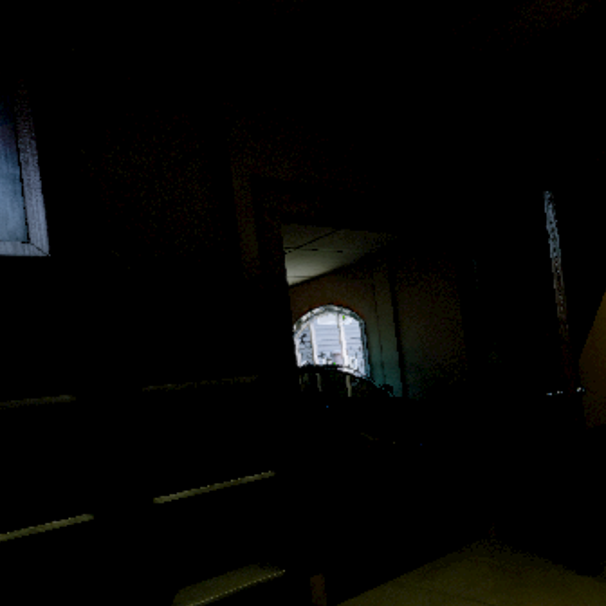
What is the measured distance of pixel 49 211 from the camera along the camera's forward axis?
8.32 ft

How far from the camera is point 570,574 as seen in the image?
9.23 ft

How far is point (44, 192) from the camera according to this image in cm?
254

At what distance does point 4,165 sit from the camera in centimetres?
243

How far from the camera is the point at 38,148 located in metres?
2.57

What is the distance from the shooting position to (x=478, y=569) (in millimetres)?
3139
